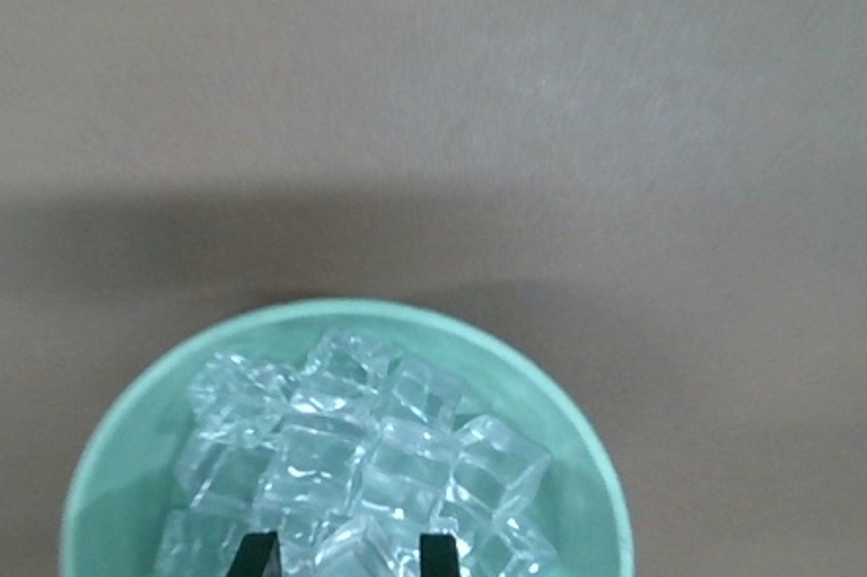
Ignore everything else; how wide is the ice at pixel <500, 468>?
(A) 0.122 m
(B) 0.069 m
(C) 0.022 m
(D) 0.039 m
(C)
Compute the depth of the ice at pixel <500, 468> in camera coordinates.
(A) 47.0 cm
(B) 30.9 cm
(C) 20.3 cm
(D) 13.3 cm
(C)
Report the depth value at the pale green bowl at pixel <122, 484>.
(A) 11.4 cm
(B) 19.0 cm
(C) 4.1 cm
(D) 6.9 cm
(B)
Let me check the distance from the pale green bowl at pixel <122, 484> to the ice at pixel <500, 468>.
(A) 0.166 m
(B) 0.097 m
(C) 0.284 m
(B)
